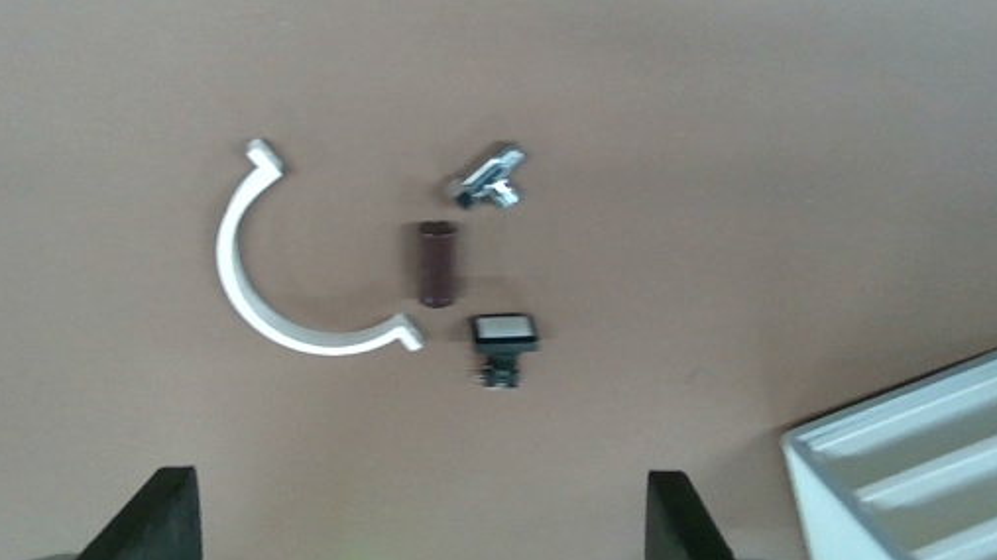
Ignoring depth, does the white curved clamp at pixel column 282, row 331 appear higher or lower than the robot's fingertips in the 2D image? higher
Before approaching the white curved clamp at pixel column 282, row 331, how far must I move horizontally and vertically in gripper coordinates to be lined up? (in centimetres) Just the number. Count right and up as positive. (-13.5, -5.5)
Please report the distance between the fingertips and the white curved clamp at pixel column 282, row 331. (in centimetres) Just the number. 44.1
